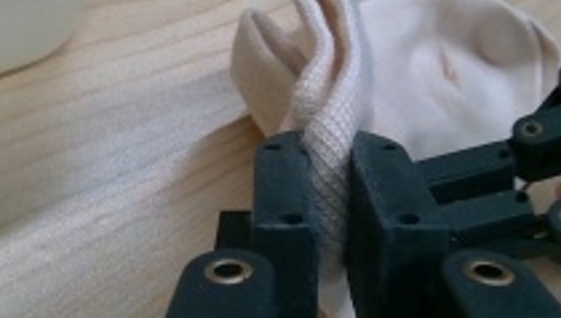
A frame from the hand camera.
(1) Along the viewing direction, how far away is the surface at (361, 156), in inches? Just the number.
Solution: 3.8
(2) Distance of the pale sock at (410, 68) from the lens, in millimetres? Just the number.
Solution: 186
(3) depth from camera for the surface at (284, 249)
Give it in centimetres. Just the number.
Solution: 7.7
